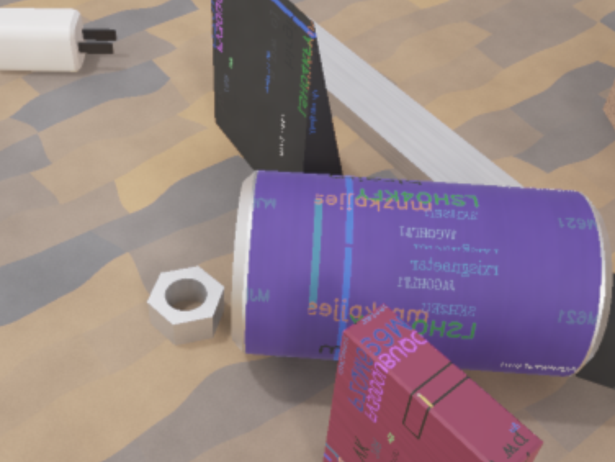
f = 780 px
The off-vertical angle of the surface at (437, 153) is 90 degrees.
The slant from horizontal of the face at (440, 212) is 3 degrees.
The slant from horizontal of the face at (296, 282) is 52 degrees.
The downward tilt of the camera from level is 46 degrees.
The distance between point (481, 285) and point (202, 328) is 10cm.
